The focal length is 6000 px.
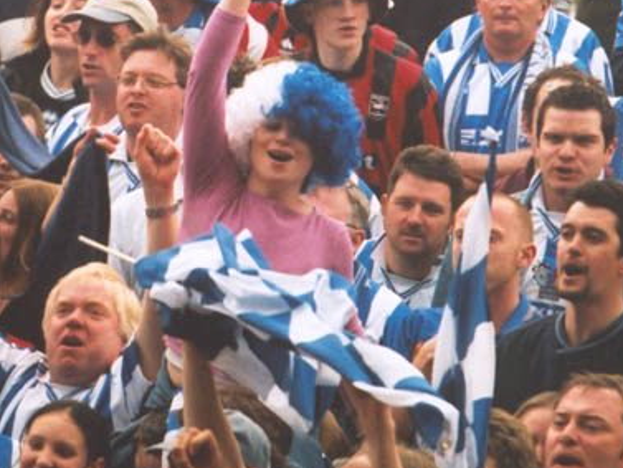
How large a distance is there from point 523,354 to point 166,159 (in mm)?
1090

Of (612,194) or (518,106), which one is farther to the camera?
(518,106)

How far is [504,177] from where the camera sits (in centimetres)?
1943

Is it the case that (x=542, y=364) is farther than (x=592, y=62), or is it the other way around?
(x=592, y=62)

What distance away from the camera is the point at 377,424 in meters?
13.0

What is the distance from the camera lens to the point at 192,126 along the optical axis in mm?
15597

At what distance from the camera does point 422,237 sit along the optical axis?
1751 centimetres

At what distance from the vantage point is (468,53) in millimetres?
20264

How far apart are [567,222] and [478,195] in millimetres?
1092

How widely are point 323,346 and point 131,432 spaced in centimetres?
192

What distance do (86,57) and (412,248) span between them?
183 cm

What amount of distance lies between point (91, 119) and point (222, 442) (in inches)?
227

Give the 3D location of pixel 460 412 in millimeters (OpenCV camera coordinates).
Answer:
(349, 418, 14082)

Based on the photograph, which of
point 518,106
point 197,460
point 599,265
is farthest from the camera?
point 518,106

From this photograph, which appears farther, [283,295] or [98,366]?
[98,366]

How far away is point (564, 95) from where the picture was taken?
17815 mm

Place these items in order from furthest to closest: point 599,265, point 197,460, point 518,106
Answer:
1. point 518,106
2. point 599,265
3. point 197,460

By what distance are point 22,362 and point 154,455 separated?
2308 mm

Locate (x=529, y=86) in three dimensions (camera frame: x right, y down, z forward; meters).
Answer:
(0.70, -0.47, 19.14)

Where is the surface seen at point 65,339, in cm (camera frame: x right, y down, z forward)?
(-66, 28, 1613)

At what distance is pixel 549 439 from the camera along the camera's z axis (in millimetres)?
14179

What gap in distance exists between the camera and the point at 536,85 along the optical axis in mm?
18736

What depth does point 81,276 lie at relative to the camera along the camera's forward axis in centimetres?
1630
